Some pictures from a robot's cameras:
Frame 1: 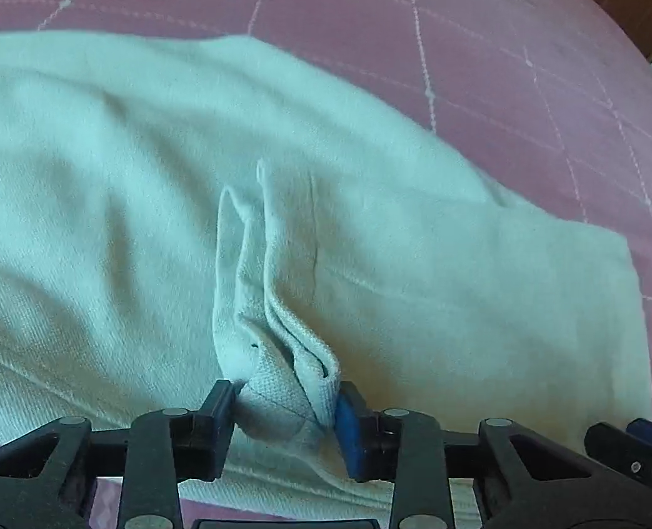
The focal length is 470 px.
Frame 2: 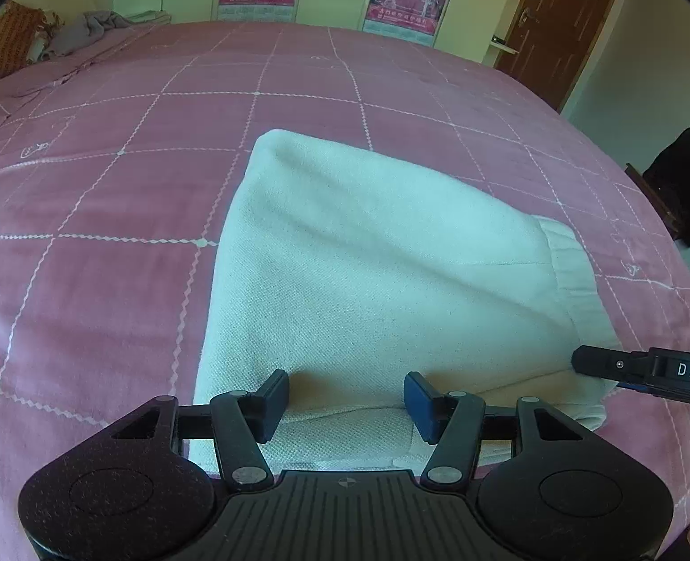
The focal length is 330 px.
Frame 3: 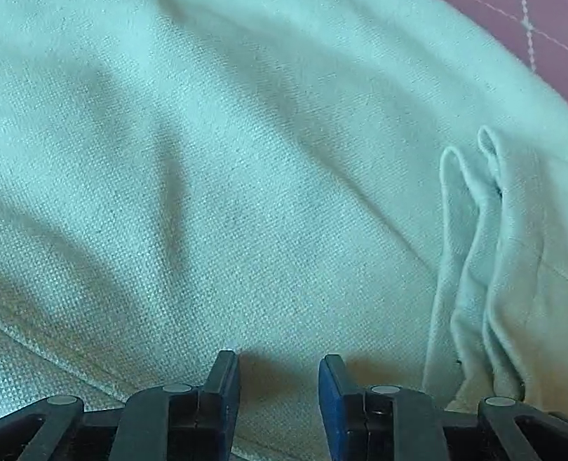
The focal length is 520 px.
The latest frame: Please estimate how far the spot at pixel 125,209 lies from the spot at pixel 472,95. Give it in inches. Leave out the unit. 6.9
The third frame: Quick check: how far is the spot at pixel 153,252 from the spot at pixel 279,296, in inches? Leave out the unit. 1.7
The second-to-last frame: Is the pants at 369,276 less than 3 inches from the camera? no
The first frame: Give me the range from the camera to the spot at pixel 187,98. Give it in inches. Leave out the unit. 9.6
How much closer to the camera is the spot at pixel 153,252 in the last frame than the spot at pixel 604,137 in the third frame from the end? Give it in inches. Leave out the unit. 11.4
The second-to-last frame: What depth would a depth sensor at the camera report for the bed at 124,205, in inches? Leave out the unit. 10.1
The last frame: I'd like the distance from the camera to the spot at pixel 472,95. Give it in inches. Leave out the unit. 9.6
